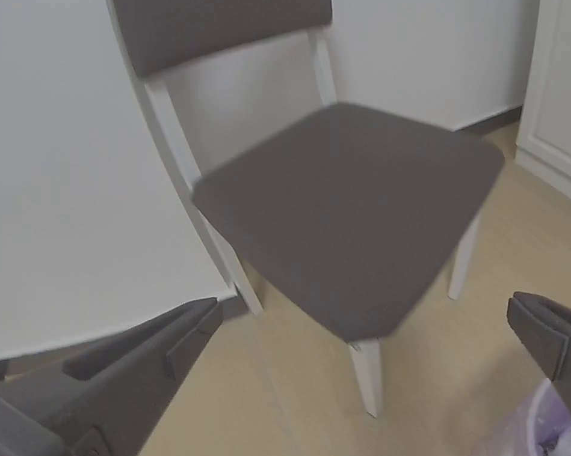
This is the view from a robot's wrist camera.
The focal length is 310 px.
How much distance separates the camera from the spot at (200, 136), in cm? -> Approximately 78.8 centimetres.
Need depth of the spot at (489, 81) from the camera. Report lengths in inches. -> It's 36.5 inches away.
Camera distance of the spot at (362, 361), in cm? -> It's about 36.2 centimetres away.
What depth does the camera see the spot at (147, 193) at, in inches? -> Looks like 21.5 inches.
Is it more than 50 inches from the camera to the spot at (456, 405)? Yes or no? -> No
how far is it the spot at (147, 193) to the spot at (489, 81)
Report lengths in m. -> Close to 1.189 metres.
